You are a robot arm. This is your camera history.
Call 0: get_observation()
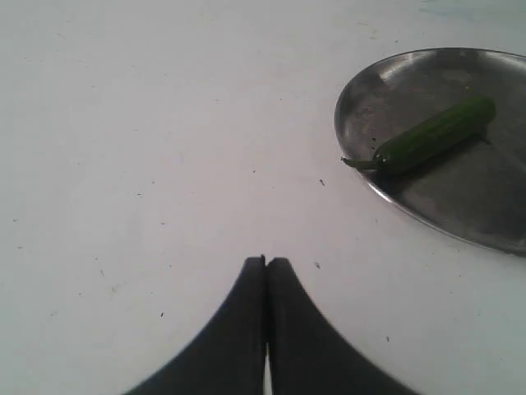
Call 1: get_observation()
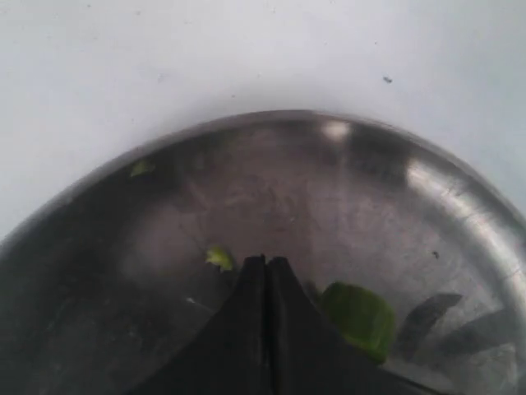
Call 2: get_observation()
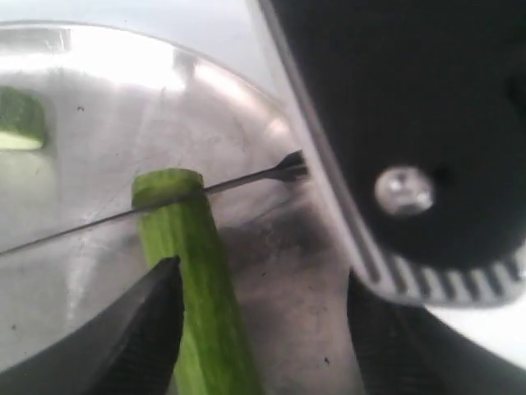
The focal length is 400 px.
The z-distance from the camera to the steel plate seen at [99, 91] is 18.5 centimetres.
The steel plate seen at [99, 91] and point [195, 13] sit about 7.0 centimetres from each other.
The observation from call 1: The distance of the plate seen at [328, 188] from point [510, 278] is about 9.4 centimetres.
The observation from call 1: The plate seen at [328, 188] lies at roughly 16.0 centimetres from the camera.
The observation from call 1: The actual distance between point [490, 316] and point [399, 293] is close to 4.6 centimetres.
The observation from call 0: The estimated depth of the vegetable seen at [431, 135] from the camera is 30.8 centimetres.
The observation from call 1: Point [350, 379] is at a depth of 6.2 centimetres.
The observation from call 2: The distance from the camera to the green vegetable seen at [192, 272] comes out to 12.8 centimetres.
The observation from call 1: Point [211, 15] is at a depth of 16.4 centimetres.
